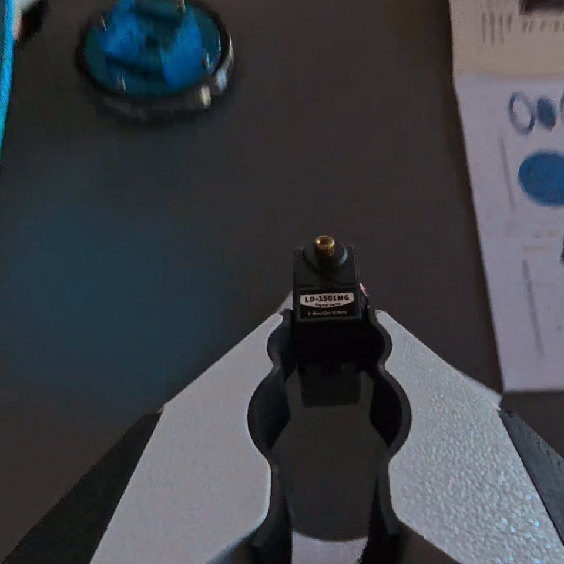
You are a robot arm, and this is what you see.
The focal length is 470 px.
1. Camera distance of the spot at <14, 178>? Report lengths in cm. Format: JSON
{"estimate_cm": 30.9}
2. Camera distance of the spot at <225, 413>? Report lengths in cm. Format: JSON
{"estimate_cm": 9.3}
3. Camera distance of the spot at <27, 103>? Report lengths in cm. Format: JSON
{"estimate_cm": 33.6}
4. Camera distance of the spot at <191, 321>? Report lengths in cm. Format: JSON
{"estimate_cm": 25.7}
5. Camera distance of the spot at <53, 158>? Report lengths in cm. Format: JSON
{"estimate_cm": 31.5}
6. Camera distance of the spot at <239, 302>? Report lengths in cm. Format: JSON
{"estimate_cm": 25.9}
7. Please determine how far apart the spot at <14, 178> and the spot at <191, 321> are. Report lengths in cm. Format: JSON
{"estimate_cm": 14.2}
